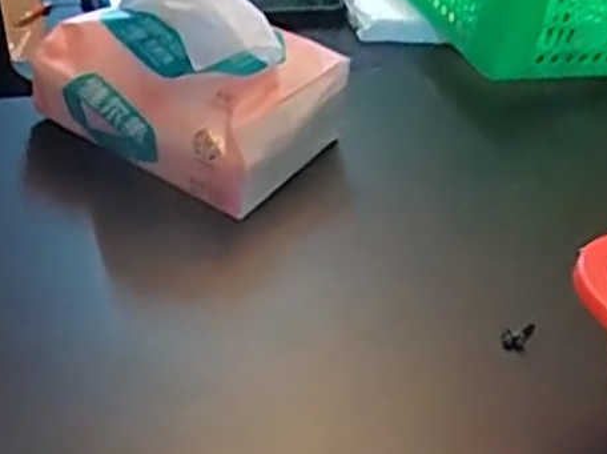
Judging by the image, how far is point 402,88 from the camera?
0.56 meters

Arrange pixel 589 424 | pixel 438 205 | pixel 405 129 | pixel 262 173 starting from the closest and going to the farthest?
pixel 589 424 < pixel 262 173 < pixel 438 205 < pixel 405 129

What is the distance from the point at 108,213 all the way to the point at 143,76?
7.0 cm

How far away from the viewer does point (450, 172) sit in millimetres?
508

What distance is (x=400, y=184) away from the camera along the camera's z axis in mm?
492

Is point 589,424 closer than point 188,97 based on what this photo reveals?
Yes

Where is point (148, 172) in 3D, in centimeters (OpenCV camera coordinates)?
(-7.6, -2.7, 45.7)

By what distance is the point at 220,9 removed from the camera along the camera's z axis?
421mm

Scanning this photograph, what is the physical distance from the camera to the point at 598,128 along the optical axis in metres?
0.55

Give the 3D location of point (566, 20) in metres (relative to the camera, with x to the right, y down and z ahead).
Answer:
(0.157, -0.123, 0.543)

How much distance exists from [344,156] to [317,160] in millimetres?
18

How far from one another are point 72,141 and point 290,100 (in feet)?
0.39

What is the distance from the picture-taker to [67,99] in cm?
46.2

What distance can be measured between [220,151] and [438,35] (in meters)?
0.24

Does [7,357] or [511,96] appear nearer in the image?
[7,357]

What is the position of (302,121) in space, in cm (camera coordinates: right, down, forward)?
(0.0, -5.2, 45.4)

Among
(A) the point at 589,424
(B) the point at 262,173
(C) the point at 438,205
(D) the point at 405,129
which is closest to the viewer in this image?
(A) the point at 589,424

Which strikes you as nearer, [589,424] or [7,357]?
[589,424]

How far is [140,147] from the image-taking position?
1.482ft

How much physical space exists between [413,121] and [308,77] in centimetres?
10.7

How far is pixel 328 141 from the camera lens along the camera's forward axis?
489 millimetres

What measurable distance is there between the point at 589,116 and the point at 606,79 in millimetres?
38

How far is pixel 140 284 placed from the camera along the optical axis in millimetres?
445
